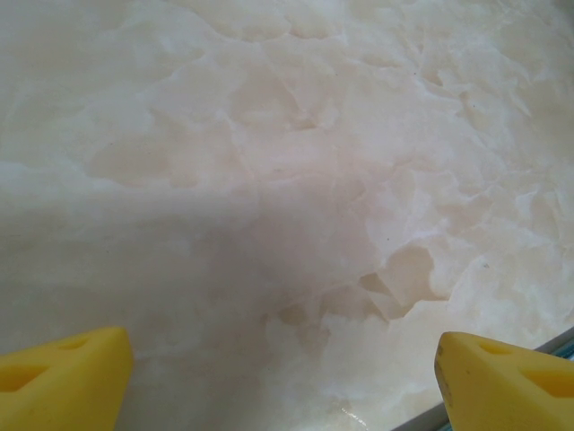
Query: Give me the range from the camera to the spot at 391,51. Roughly is fine.
Result: 18 cm
Query: Give me the range from the camera to the spot at 465,282. Roughly is fine.
Result: 16 cm
Query: Give me the range from the camera to the spot at 563,273. Roughly is fine.
Result: 19 cm
Query: Give me the range from the camera to the spot at 120,304. Roughly is fine.
Result: 11 cm
